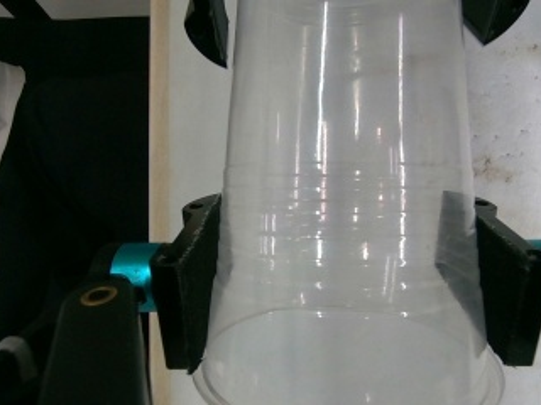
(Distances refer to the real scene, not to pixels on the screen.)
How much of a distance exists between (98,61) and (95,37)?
1.30 inches

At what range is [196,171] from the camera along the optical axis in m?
0.21

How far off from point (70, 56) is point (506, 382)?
1.494 feet

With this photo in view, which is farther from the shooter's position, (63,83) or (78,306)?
(63,83)

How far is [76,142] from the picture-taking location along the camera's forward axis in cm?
34.2

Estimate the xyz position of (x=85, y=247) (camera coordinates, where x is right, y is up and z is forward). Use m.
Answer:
(-0.161, -0.039, 0.332)

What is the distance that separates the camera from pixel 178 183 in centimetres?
20.6

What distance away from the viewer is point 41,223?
328 mm

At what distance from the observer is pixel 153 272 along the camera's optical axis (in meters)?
0.07

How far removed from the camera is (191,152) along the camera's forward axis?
20.8cm

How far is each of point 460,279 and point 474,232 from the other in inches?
0.49

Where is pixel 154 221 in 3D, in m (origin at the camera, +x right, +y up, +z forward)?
(-0.062, -0.011, 0.204)

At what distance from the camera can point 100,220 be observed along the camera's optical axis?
334 mm

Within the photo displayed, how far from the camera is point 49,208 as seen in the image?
0.33 m

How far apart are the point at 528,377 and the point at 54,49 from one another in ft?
1.58

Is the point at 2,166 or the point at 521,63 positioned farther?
the point at 2,166

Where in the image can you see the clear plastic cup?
[344, 228]
